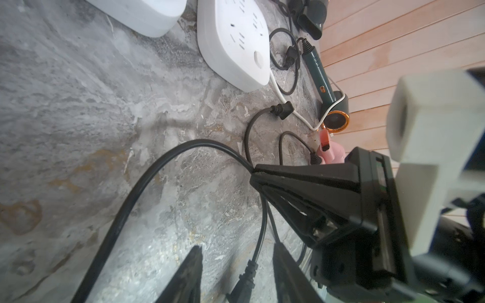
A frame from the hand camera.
[request] Adding atmospheric haze in post, where far objects fade toward gray, which of the black plug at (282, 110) or the white square power strip would keep more of its original color?
[reply] the white square power strip
[request] Moving straight at a fixed speed, which of the black plug or the white square power strip would take the camera fewer seconds to touch?
[reply] the white square power strip
